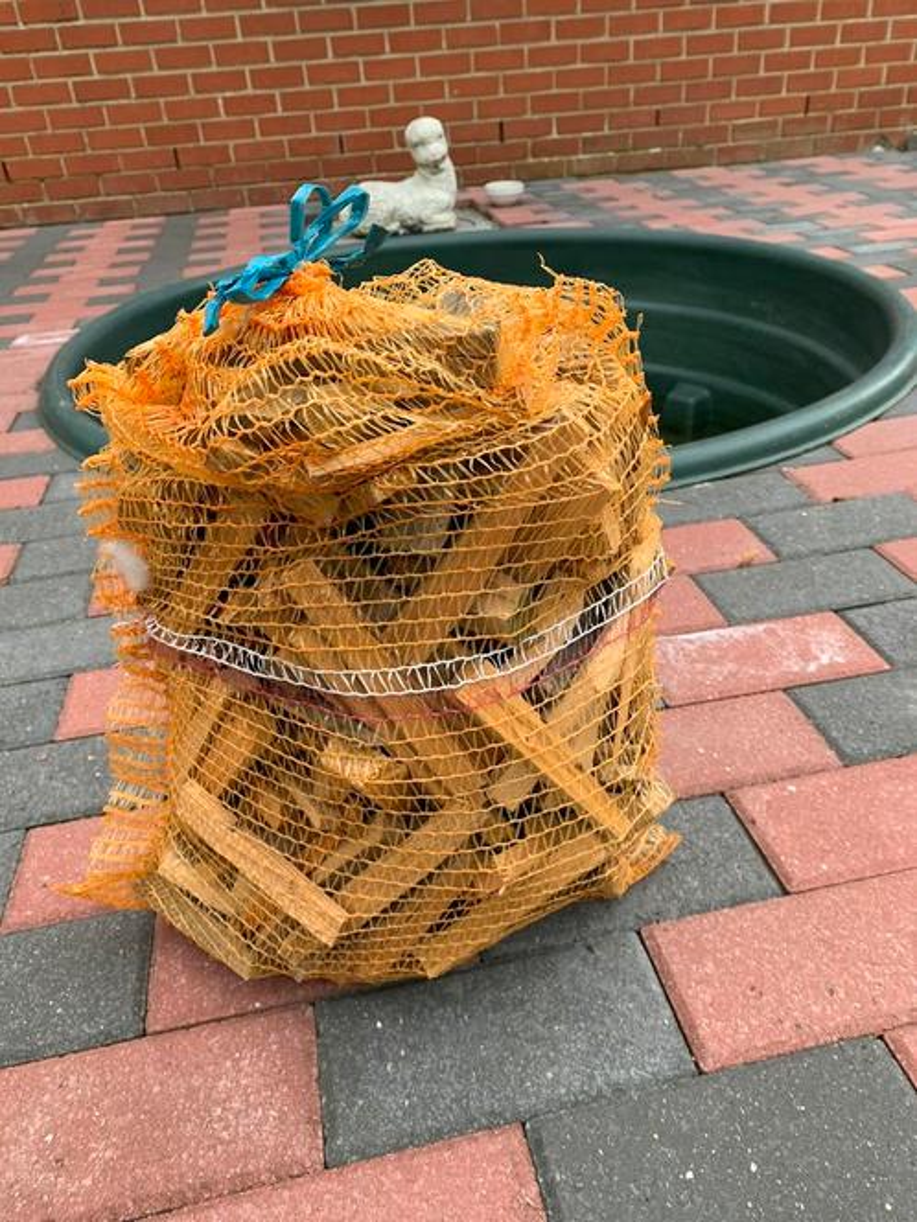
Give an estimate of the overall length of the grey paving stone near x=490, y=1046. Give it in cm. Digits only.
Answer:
21.2
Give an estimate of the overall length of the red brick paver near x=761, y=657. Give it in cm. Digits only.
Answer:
17.5
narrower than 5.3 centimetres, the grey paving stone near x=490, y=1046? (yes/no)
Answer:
no
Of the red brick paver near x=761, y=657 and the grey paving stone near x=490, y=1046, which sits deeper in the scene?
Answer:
red brick paver
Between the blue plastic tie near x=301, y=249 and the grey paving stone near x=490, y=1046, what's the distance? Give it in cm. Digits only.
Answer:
47.9
